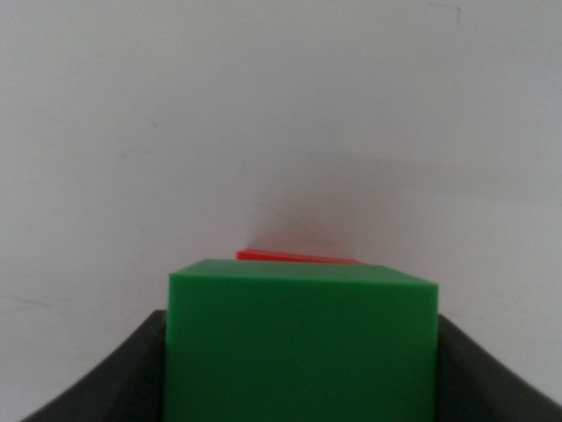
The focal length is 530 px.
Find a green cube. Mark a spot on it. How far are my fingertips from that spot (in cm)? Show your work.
Where the fingertips would meet: at (293, 351), depth: about 11.9 cm
Green cube: at (303, 339), depth: about 10.7 cm
Forward = object depth - fingertip depth = 10.7 - 11.9 = -1.2 cm
Right of the fingertips: about 0.2 cm
Down from the fingertips: about -0.5 cm
Distance = sqrt(forward^2 + right^2 + down^2) = sqrt((-1.2)^2 + 0.2^2 + (-0.5)^2) = 1.3 cm
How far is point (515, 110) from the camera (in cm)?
23.4
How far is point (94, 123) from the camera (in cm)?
23.1
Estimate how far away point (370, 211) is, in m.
0.232
